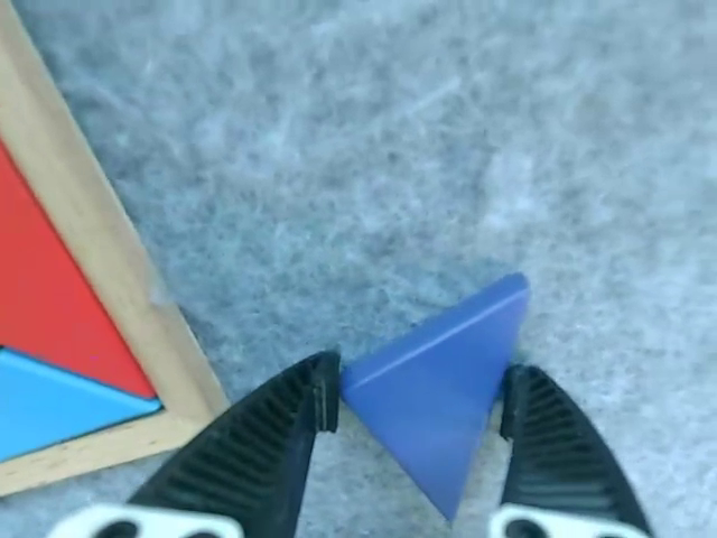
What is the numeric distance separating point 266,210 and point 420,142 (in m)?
0.035

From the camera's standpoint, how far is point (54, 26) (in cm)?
9.4

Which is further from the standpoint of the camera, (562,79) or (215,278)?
(215,278)

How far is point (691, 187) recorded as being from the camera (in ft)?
0.333

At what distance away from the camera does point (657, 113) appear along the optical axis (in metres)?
0.095

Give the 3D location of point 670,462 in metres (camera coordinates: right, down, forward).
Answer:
(0.077, 0.049, 0.129)

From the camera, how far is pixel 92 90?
0.098 metres

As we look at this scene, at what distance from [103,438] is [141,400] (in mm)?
17

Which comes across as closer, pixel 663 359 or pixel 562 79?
pixel 562 79

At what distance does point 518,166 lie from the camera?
0.101m

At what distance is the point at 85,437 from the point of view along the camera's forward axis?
0.403 feet

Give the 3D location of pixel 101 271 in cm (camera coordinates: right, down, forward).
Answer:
(-5.5, 0.0, 10.4)

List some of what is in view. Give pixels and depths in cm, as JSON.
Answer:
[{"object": "dark blue wooden triangle", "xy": [449, 348], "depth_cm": 10.7}]

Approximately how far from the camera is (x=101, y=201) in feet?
0.327

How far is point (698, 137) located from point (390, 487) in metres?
0.109

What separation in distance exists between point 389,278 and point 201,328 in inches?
1.82

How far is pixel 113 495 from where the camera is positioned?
0.141 m
